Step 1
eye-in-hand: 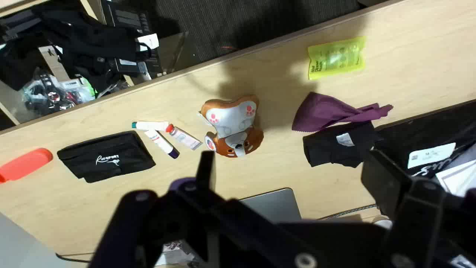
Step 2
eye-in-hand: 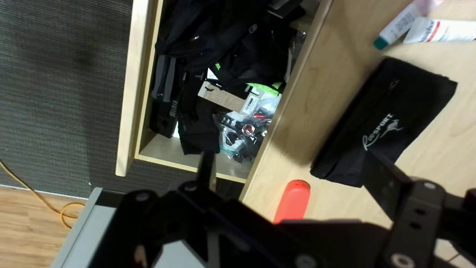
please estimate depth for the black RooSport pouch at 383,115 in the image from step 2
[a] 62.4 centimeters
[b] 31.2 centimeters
b
